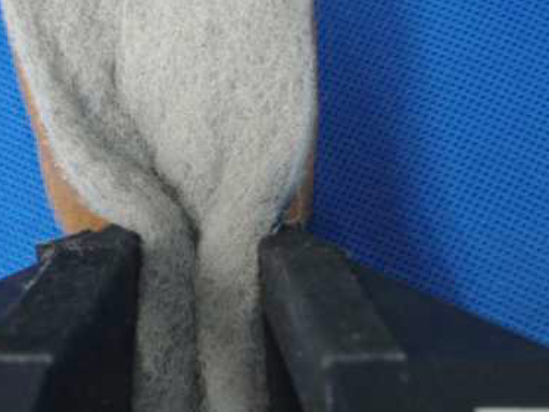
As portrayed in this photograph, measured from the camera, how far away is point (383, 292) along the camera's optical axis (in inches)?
4.37

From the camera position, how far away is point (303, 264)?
12.3 centimetres

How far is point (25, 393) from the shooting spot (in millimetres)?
83

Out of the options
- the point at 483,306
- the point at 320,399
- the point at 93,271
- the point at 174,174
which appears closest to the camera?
the point at 320,399

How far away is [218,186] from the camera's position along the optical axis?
14.3 centimetres

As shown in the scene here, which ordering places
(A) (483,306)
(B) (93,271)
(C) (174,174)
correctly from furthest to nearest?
(A) (483,306) → (C) (174,174) → (B) (93,271)

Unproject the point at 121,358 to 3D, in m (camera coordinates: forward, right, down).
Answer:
(0.127, -0.020, 0.020)

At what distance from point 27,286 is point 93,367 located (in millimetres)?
13

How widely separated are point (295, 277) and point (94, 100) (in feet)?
0.15

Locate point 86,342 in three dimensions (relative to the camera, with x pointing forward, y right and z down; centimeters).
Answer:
(10.4, -2.1, 1.5)

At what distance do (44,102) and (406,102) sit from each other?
7.5 cm

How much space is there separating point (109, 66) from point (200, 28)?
0.60 inches

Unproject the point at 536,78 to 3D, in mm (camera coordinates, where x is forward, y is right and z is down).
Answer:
(186, 50, -24)

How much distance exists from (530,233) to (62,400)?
11.3 cm

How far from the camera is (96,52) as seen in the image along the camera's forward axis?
0.14 meters

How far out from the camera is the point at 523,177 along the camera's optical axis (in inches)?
7.20

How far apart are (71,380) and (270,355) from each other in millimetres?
46

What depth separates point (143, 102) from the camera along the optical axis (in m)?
0.14

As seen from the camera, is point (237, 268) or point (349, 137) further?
point (349, 137)

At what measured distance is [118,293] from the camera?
0.403 feet

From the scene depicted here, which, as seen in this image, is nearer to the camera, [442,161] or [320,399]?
[320,399]

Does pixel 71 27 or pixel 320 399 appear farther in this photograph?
pixel 71 27

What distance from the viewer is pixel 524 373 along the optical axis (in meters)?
0.09
